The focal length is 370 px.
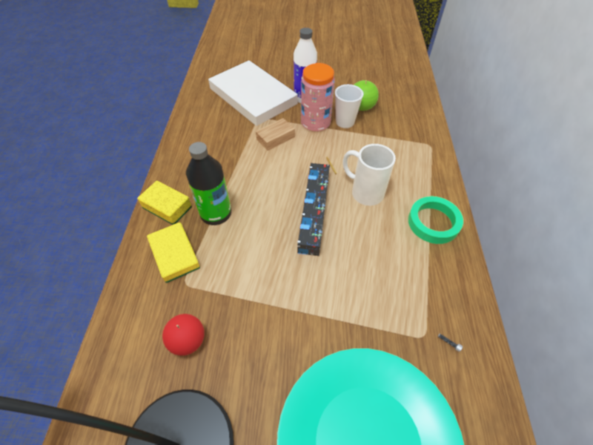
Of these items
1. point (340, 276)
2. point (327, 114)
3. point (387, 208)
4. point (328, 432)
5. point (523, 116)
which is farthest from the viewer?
point (523, 116)

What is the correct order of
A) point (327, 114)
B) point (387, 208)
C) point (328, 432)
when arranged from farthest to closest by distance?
1. point (327, 114)
2. point (387, 208)
3. point (328, 432)

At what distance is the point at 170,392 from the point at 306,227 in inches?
14.35

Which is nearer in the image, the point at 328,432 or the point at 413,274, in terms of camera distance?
the point at 328,432

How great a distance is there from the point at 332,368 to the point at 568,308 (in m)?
0.55

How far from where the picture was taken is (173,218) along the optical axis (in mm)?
760

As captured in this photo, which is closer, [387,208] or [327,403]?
[327,403]

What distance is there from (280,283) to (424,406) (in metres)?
0.31

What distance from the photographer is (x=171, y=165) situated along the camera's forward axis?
0.88 meters

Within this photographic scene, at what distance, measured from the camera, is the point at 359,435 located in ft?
1.80

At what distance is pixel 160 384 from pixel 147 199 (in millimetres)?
363

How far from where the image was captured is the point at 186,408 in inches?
21.96

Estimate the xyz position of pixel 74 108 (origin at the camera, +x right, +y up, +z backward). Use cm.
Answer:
(-115.2, 59.1, -194.1)

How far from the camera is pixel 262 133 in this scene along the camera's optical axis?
2.952 ft

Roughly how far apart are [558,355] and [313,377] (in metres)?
0.59

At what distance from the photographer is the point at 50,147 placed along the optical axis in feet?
5.81

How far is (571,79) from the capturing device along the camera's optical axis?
0.81 m

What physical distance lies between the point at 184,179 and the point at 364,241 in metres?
0.42

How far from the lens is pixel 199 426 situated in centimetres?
54.4

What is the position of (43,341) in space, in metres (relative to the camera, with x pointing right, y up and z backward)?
(-0.834, -0.392, -1.232)

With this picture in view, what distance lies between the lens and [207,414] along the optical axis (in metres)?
0.55

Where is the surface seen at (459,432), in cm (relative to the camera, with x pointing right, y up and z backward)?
(23.6, -30.3, -54.0)

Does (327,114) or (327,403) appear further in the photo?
(327,114)
